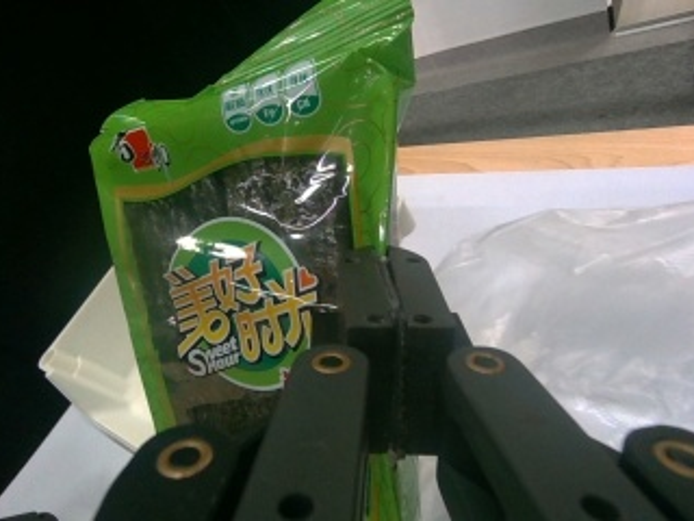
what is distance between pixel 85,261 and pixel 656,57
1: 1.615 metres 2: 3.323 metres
1: 1.615 metres
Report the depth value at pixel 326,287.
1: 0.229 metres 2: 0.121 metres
2: 0.121 metres
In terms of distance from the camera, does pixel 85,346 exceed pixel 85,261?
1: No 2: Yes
1: No
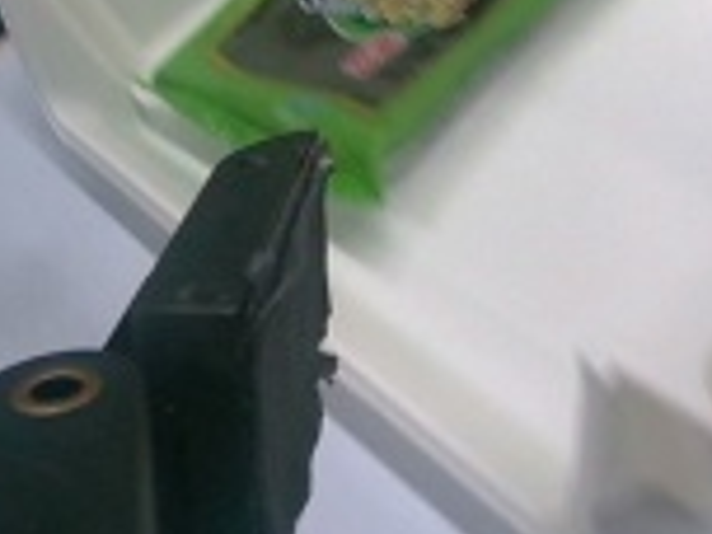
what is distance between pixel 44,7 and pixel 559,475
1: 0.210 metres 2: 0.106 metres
1: 0.210 metres
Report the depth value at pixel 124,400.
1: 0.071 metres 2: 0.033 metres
1: 0.071 metres
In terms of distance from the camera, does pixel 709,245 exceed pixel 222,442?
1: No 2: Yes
2: Yes
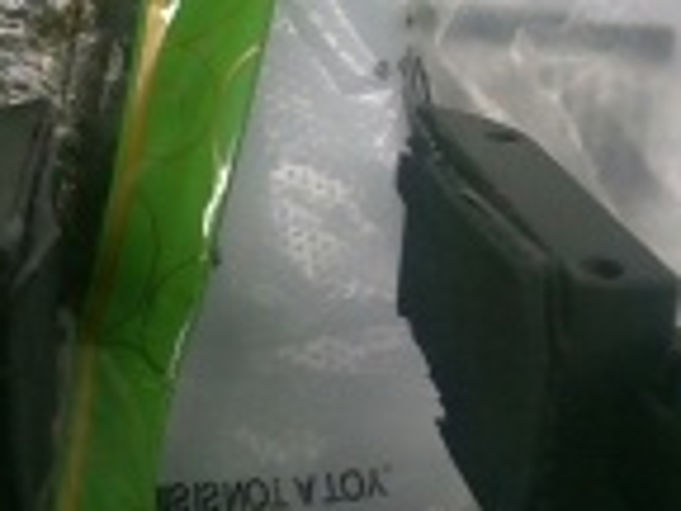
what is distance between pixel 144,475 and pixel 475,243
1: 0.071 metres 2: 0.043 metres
2: 0.043 metres
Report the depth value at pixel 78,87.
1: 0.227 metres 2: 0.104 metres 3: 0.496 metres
2: 0.104 metres
